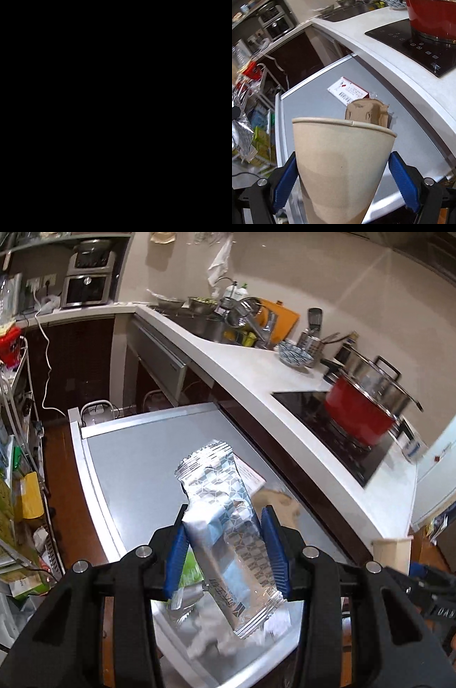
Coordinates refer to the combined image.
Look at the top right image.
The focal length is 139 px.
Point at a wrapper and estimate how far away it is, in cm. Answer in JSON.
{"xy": [240, 134], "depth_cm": 16.4}
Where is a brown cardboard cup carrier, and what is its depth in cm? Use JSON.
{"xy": [368, 111], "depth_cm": 28.4}
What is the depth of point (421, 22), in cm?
24.3
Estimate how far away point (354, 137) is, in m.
0.087
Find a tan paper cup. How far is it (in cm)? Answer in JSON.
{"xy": [341, 170], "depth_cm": 8.5}
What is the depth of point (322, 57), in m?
1.411
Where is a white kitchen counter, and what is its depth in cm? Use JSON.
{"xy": [453, 103], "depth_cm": 16.2}
